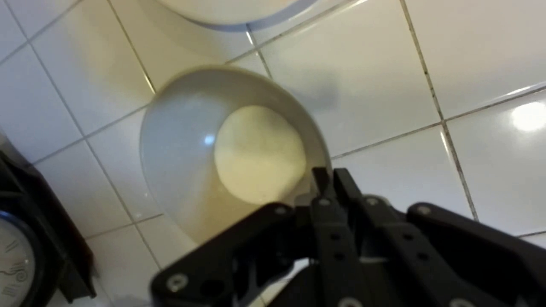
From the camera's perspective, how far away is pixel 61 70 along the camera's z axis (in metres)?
0.325

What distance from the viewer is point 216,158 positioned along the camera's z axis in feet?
0.845

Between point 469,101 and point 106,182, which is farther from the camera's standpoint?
point 106,182

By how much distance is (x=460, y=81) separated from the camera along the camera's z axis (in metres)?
0.228

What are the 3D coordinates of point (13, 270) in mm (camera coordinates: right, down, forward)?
(-292, 130, 352)

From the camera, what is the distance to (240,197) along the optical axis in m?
0.261

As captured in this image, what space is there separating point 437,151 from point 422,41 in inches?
3.34

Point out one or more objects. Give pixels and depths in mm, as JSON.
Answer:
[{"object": "bowl", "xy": [234, 149], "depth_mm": 252}, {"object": "clock", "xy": [36, 245], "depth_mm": 364}]

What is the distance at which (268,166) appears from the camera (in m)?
0.249

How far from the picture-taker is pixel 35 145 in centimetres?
37.3

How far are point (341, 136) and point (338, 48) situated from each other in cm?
7.1

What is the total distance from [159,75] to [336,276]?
271 millimetres

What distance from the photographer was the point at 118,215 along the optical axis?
1.230 ft

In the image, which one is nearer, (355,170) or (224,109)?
(224,109)

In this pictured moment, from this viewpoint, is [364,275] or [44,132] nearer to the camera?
[364,275]

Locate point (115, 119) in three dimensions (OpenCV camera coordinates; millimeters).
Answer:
(-166, -37, 327)

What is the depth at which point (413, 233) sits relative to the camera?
0.100m

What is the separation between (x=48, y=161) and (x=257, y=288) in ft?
1.241
